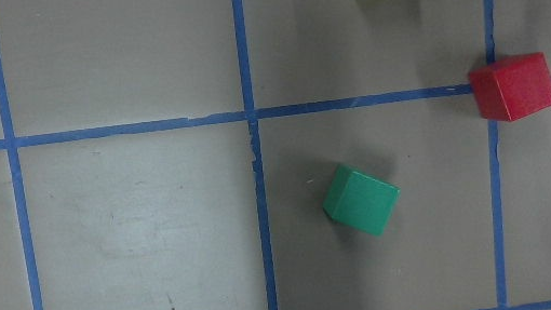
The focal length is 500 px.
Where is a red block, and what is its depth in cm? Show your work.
Location: (512, 88)
Endpoints: (503, 59), (522, 115)
Size in pixels = sqrt((522 - 503)^2 + (115 - 59)^2) = 59 px
Physical size: about 5.5 cm
Depth = focal length * physical size / size in pixels = 500 * 5.5 / 59 = 46.6 cm
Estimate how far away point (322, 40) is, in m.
0.489
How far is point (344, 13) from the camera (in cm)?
48.7
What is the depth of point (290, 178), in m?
0.506
